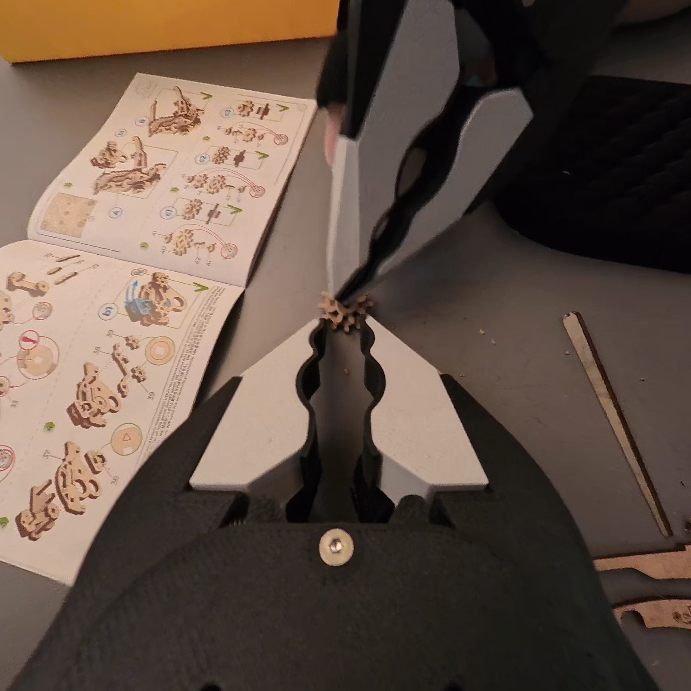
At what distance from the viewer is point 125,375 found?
146 millimetres

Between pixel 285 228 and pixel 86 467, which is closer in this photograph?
pixel 86 467

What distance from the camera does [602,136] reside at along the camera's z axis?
0.17 metres

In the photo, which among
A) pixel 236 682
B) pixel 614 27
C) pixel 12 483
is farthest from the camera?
pixel 614 27

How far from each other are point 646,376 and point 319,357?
0.17m

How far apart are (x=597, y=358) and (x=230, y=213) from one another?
21.7 centimetres

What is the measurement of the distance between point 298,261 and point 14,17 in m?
0.27

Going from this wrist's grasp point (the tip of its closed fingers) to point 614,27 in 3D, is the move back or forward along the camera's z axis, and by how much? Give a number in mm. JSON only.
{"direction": "forward", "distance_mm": 73}

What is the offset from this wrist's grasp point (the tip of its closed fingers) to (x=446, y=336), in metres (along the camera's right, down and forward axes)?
(0.055, 0.009, 0.003)

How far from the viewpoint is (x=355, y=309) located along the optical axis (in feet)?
0.51

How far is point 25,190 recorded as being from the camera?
19.0cm

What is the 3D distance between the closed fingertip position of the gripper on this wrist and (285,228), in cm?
7.3

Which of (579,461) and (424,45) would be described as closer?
(424,45)

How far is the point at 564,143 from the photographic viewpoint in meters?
0.17

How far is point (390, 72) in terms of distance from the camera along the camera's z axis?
8.8 centimetres

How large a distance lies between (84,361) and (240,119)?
0.19m

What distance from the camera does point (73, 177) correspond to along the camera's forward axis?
0.19m

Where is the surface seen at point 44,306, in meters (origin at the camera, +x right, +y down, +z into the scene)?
(-0.159, -0.021, 0.153)

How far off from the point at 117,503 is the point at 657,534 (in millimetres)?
202

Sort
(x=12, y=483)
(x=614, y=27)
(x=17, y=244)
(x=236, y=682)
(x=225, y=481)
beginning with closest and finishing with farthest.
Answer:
(x=236, y=682) → (x=225, y=481) → (x=12, y=483) → (x=17, y=244) → (x=614, y=27)

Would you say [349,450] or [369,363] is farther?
[349,450]

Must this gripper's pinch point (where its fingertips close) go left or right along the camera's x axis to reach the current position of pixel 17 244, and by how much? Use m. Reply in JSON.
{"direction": "left", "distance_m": 0.194}

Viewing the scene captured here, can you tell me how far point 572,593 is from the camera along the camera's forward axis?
0.05m

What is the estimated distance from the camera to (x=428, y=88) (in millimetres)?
93

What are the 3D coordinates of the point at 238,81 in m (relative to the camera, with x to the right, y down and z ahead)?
(-0.081, -0.198, 0.217)

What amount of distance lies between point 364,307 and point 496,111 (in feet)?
0.31

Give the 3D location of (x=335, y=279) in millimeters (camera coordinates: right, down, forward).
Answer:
(-5, -30, 132)
